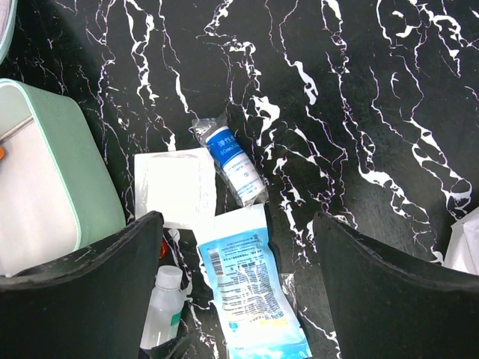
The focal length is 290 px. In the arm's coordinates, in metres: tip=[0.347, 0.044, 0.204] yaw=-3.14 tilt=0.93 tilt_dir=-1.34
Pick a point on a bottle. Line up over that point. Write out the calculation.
Bottle: at (167, 301)
Where the gripper would land: (289, 204)
Offset right in the image ~ -0.135 m
Offset up in the image ~ -0.110 m
Image right, in the arm's axes = (cos(yaw), sin(yaw)) = (cos(-3.14), sin(-3.14)) = (-1.000, -0.002)
Image up, in the arm's axes = (-sin(yaw), cos(yaw)) = (0.002, -1.000)
Move = offset right * image right + offset up * image up = -0.135 * (-1.000, -0.002) + (-0.110) * (0.002, -1.000) = (0.135, 0.110) m
Goal = tip + move = (0.347, 0.044) + (0.135, 0.110) = (0.482, 0.154) m
Length of the move = sqrt(0.135**2 + 0.110**2) = 0.174 m
Lined up already (within 0.02 m)? 0.174 >= 0.02, so no
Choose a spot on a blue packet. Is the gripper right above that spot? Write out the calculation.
Blue packet: at (260, 324)
Where the gripper would land: (289, 204)
Offset right in the image ~ -0.032 m
Offset up in the image ~ -0.134 m
Image right, in the arm's axes = (cos(yaw), sin(yaw)) = (cos(-3.14), sin(-3.14)) = (-1.000, -0.002)
Image up, in the arm's axes = (-sin(yaw), cos(yaw)) = (0.002, -1.000)
Move = offset right * image right + offset up * image up = -0.032 * (-1.000, -0.002) + (-0.134) * (0.002, -1.000) = (0.032, 0.134) m
Goal = tip + move = (0.347, 0.044) + (0.032, 0.134) = (0.379, 0.178) m
Length of the move = sqrt(0.032**2 + 0.134**2) = 0.138 m
Lined up (within 0.02 m)? 0.138 >= 0.02, so no
